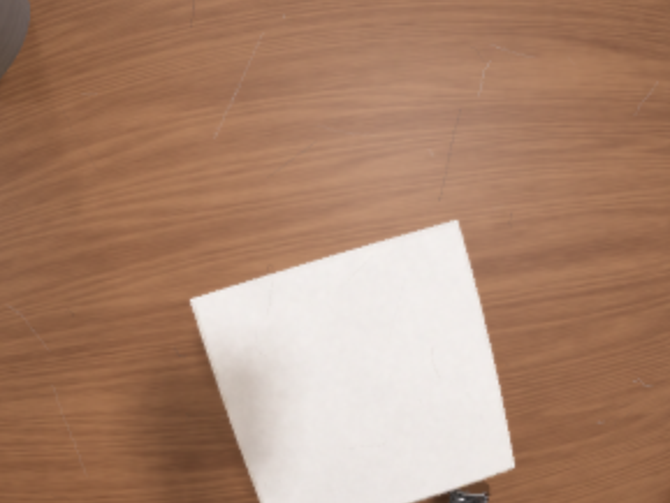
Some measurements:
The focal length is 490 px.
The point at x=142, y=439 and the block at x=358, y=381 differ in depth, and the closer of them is the block at x=358, y=381.
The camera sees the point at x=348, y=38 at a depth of 0.153 metres.
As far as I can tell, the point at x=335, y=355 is 0.094 metres from the camera.
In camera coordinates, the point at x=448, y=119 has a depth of 0.154 metres.
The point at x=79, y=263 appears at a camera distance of 0.148 metres.
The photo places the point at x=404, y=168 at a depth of 0.153 metres.
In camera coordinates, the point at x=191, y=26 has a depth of 0.152 metres.
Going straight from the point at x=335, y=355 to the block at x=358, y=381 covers 0.007 metres.
